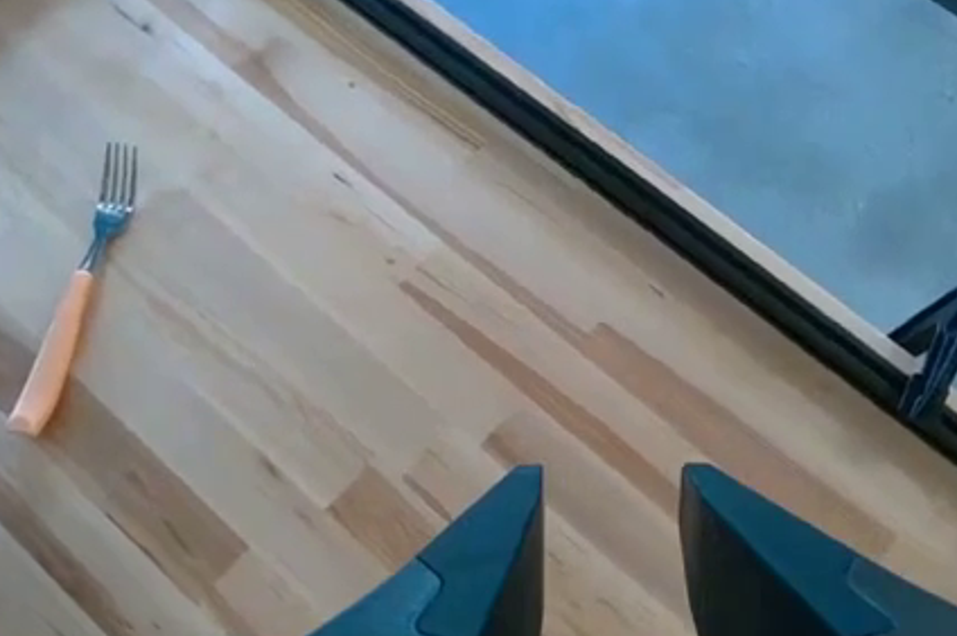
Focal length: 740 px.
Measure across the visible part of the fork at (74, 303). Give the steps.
Actual size ~ 21.2 cm
Edge pixels: (27, 435), (130, 148)
Size in the image = sqrt((130 - 27)**2 + (435 - 148)**2) = 305 px
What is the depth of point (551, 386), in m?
0.482
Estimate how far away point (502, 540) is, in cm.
7.9
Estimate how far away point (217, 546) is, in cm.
44.2
